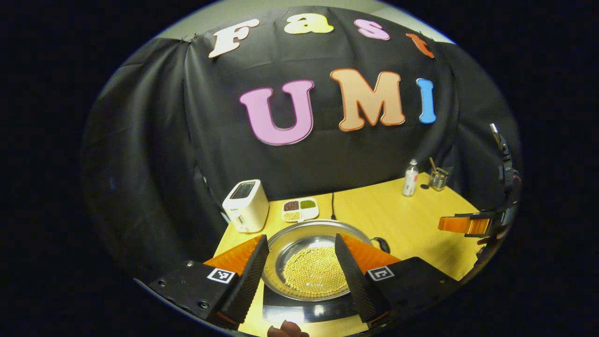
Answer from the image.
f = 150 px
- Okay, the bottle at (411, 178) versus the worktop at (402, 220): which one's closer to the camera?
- The worktop
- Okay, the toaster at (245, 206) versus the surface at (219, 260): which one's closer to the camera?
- The surface at (219, 260)
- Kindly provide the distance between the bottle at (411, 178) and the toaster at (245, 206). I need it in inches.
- 26.9 in
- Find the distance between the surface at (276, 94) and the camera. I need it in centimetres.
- 52.3 cm
